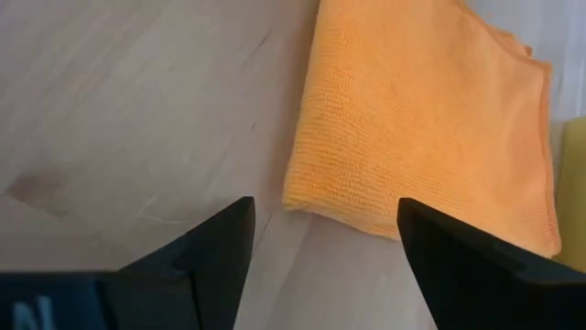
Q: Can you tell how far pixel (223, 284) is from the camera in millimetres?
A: 74 millimeters
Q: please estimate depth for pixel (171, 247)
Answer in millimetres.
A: 67 millimeters
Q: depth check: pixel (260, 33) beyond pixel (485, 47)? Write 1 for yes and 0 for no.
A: 0
